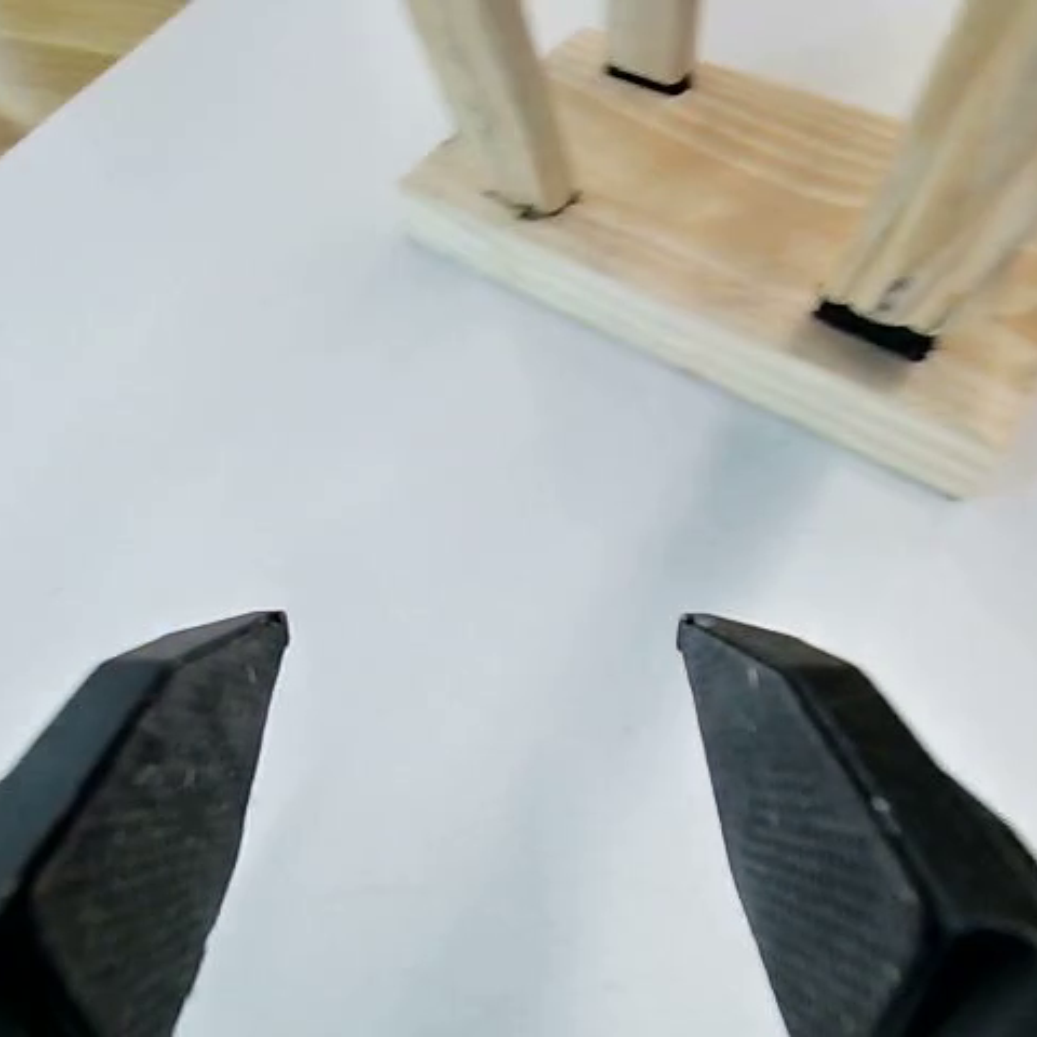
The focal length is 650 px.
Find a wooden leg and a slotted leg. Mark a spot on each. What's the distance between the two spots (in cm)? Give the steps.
Wooden leg: at (1009, 52), depth: about 13.3 cm
Slotted leg: at (653, 33), depth: about 26.8 cm
Difference across the image: about 11.7 cm
Depth difference = 26.8 - 13.3 = 13.5 cm
Distance = sqrt(difference across the image^2 + depth difference^2) = sqrt(11.7^2 + 13.5^2) = 17.9 cm
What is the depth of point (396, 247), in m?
0.296
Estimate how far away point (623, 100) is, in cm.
28.6
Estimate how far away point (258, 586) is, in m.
0.224
